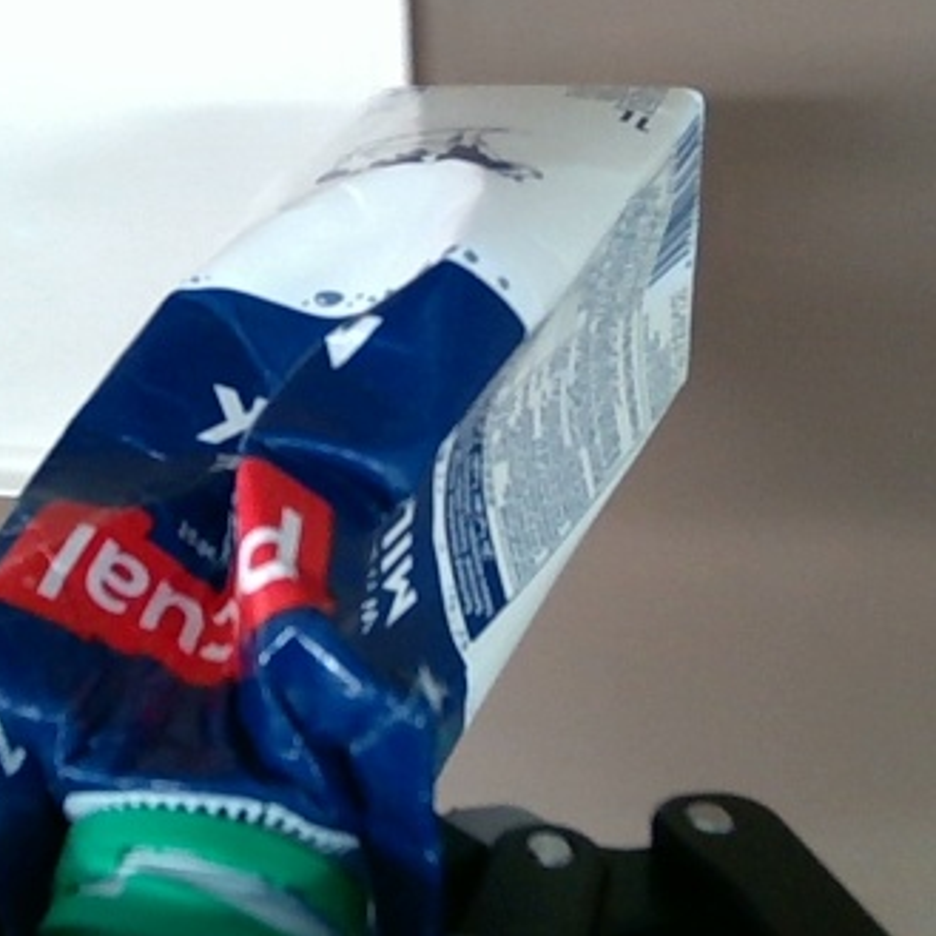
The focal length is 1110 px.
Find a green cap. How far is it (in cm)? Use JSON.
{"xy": [209, 923], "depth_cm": 9.9}
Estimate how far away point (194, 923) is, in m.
0.099
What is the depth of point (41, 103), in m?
0.397
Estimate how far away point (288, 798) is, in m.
0.104
